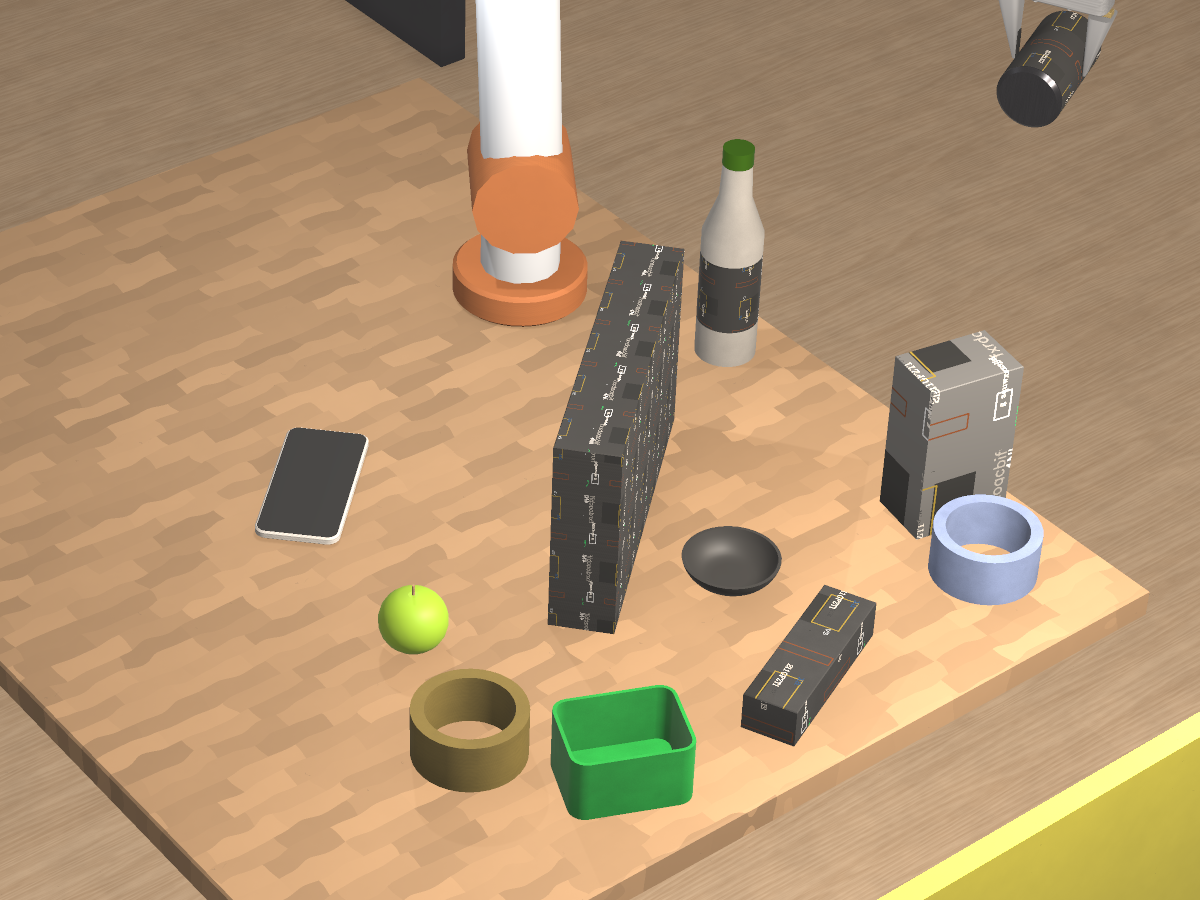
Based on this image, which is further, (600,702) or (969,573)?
(969,573)

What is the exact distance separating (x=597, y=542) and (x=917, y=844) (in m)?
1.151

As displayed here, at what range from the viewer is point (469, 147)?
10.469 ft

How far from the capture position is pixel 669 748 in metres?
2.707

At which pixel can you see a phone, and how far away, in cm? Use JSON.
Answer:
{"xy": [312, 486], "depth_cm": 296.5}

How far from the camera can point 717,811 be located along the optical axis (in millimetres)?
2653

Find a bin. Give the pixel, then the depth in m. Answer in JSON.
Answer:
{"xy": [622, 752], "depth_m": 2.701}

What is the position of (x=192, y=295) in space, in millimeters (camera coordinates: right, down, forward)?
(-404, -153, 3217)

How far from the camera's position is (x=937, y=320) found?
15.244 ft

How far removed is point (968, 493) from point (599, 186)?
6.665 ft

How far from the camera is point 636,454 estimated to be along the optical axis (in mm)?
2806

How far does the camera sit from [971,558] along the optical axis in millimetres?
2851

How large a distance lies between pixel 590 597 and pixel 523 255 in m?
0.489

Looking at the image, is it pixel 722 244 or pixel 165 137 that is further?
pixel 165 137

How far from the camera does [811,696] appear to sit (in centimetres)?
271.8

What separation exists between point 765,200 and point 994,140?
41.1 centimetres

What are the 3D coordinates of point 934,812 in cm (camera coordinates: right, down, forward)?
(39.5, 42.8, 383.2)

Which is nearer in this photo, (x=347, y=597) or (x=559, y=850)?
(x=559, y=850)

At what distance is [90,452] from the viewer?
118.42 inches
